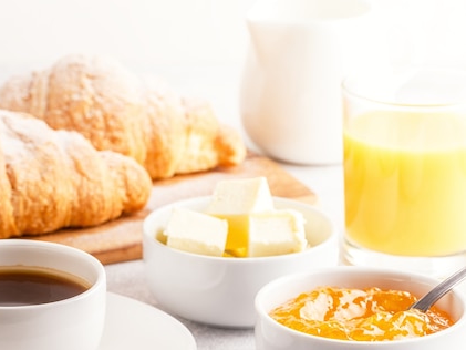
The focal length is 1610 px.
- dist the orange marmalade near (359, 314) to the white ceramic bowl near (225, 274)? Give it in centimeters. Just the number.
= 7.4
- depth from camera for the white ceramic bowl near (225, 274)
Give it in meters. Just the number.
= 0.714
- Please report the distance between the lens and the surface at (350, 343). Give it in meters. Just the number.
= 0.623
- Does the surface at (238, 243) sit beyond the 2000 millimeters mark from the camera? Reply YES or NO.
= NO
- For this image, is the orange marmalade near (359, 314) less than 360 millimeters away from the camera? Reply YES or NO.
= NO
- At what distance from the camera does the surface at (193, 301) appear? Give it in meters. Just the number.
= 0.727
